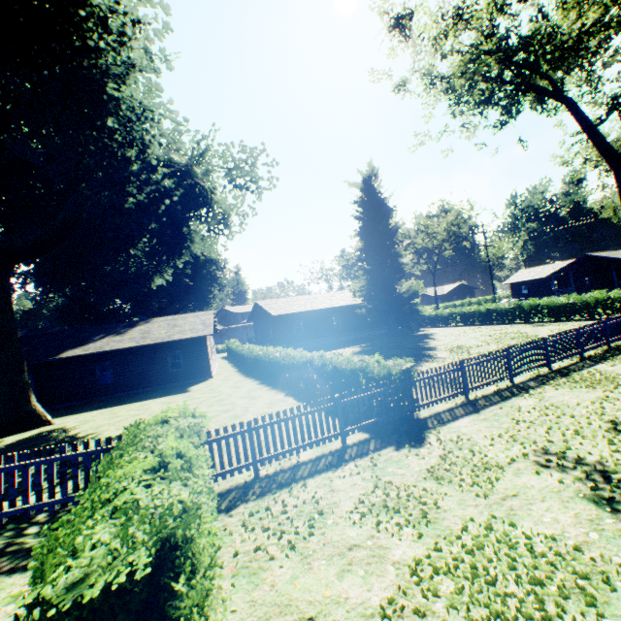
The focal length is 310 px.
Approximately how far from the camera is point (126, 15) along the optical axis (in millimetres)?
12031

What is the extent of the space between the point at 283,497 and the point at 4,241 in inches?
786

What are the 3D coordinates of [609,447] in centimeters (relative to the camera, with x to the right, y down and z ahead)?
(627, 288, 651)

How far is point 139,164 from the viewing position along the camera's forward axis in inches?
578

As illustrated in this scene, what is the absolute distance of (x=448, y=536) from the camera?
4.78 meters

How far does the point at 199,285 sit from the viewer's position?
143 feet

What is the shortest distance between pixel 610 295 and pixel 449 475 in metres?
28.5

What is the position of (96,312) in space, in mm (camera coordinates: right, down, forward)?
(-26895, 305, 39031)

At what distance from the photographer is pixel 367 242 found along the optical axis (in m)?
34.7

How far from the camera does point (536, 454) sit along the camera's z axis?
6.68m

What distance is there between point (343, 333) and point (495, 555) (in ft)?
110

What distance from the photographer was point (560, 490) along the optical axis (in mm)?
5430

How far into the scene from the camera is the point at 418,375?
1008 cm

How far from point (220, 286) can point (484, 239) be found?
36.1 m

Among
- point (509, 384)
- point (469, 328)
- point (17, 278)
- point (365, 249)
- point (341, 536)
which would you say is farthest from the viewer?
point (365, 249)

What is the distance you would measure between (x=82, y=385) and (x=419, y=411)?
79.9 ft

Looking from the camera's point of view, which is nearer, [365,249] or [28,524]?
[28,524]

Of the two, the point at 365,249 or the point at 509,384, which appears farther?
the point at 365,249

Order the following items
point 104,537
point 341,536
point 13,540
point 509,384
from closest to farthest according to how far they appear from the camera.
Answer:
point 104,537
point 341,536
point 13,540
point 509,384

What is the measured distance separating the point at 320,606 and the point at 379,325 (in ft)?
123

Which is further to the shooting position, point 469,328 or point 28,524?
point 469,328

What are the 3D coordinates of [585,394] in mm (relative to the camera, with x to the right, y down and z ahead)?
(8527, 2602, 9625)

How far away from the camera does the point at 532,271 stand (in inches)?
2352
